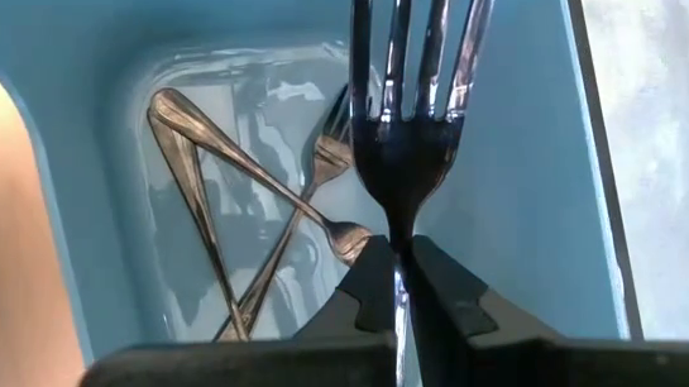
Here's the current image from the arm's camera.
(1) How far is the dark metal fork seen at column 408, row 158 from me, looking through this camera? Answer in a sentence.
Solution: Looking through the camera, the dark metal fork seen at column 408, row 158 is about 98mm away.
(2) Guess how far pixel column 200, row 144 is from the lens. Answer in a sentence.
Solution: Measured from the camera, pixel column 200, row 144 is 203mm away.
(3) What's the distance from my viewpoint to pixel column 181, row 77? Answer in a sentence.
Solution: From where the picture was taken, pixel column 181, row 77 is about 199mm away.
